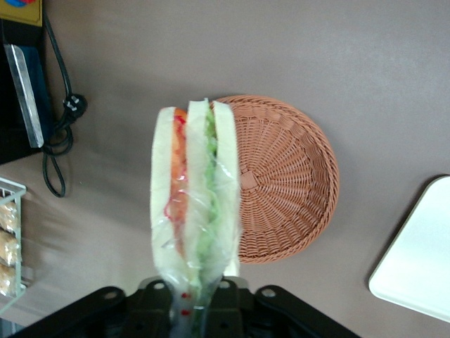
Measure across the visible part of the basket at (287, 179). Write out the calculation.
Actual size ≈ 26.5 cm
Edge pixels: (271, 98), (287, 255)
Size in pixels = √((287 − 271)² + (255 − 98)²) = 158 px
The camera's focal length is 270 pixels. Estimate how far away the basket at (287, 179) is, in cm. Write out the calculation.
Depth = focal length × actual size / size in pixels = 270 × 26.5 / 158 = 45.3 cm
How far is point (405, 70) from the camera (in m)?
0.398
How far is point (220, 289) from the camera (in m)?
0.112
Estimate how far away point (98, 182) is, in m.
0.559
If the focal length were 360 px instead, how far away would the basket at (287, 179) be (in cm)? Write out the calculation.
Depth = focal length × actual size / size in pixels = 360 × 26.5 / 158 = 60.4 cm
